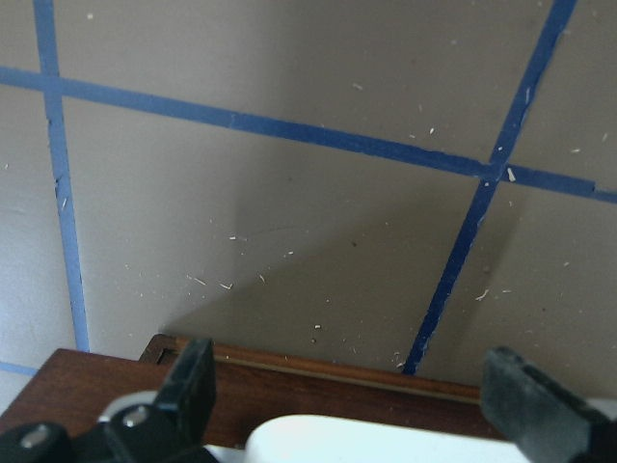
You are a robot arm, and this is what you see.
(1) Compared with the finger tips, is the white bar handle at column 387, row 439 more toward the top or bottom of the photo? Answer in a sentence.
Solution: The white bar handle at column 387, row 439 is nearer the bottom of the photo than the finger tips.
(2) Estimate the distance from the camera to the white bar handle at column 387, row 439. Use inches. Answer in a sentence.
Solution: The white bar handle at column 387, row 439 sits about 7.0 inches away.
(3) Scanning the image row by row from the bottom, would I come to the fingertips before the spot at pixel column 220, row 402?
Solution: No.
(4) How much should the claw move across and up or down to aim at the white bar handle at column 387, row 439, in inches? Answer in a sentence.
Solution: Shift it 0.6 inches to the right and 1.9 inches down.
